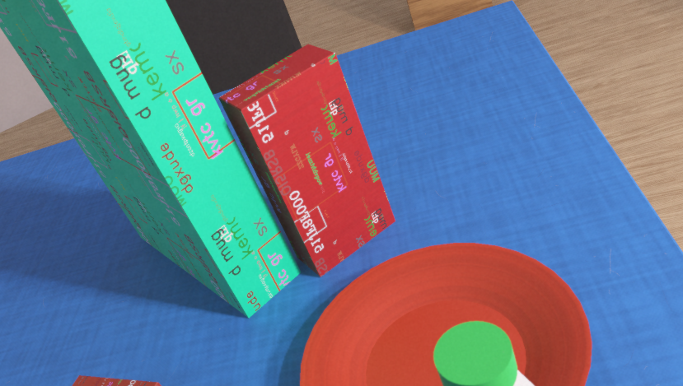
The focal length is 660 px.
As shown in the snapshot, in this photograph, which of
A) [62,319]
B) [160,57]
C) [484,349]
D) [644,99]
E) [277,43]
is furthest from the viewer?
[277,43]

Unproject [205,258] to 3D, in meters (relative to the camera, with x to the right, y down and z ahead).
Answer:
(-0.106, 0.051, 0.511)

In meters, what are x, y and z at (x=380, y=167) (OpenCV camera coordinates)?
(0.038, -0.025, 0.641)

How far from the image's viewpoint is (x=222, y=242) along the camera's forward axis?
494 millimetres

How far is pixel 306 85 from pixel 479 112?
252 mm

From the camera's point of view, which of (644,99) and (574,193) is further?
(644,99)

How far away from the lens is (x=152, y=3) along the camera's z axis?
410 millimetres

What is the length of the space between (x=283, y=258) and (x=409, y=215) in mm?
116

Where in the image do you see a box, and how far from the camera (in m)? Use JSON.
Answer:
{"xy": [311, 155], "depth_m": 0.494}

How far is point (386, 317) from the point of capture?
1.564 feet

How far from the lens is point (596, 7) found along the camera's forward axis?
2.088m

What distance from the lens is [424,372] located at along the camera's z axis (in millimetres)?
431

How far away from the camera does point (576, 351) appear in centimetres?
39.0

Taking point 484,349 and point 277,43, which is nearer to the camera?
point 484,349

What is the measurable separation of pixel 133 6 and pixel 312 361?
10.15 inches

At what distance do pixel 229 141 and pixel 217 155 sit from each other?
0.044 ft

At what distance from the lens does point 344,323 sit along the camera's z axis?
18.64 inches

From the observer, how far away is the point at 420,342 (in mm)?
452
